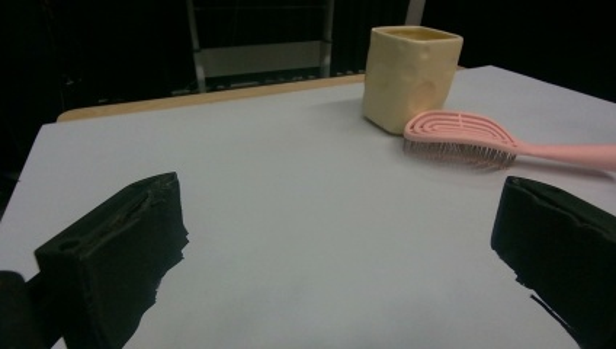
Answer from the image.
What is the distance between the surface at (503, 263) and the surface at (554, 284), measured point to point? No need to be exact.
18 centimetres
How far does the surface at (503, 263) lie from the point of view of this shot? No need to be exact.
23 centimetres
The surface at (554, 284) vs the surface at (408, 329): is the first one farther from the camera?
nope
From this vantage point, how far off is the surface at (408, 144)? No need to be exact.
36 centimetres
